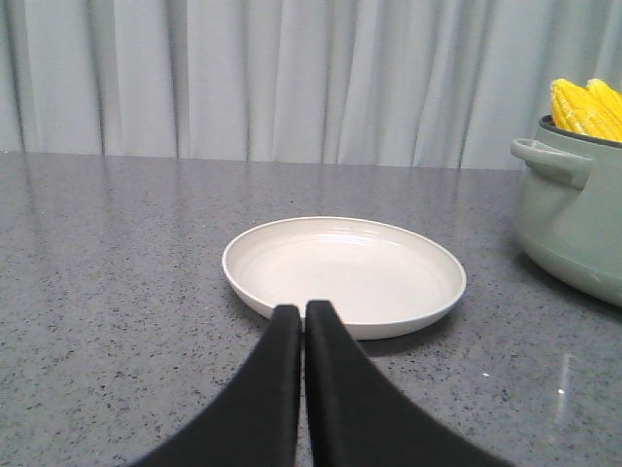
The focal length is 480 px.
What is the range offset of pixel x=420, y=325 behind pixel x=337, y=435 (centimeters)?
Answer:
26.0 cm farther.
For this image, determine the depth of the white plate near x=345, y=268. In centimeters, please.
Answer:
About 42.7 cm from the camera.
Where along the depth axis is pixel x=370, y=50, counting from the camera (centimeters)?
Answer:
I'd say 75.7 cm.
